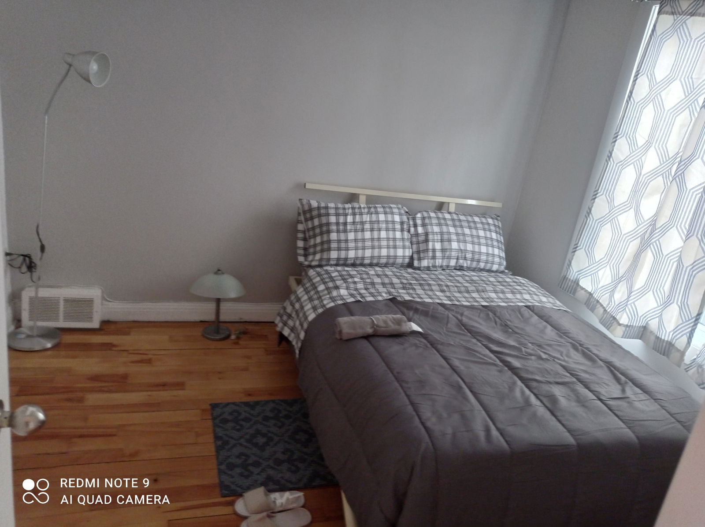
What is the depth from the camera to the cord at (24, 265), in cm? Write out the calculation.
Edges: (5, 253), (38, 276)
Actual size across the view ≈ 20.8 cm
Apparent size = √((38 − 5)² + (276 − 253)²) = 40 px
Focal length ≈ 570 px
Depth = focal length × actual size / apparent size = 570 × 20.8 / 40 = 296.4 cm
